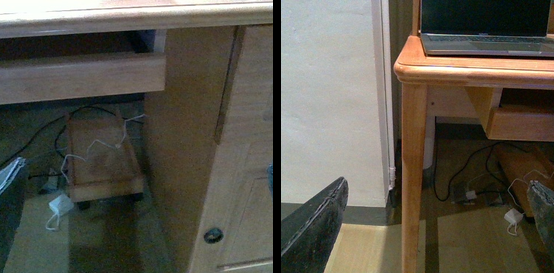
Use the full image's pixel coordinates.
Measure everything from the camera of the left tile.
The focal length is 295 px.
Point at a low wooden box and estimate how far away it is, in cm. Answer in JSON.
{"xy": [102, 159], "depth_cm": 105.8}
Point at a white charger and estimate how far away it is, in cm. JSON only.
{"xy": [61, 205], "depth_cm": 98.3}
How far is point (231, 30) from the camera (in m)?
0.383
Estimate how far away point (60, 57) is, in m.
0.331
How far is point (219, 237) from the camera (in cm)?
60.0
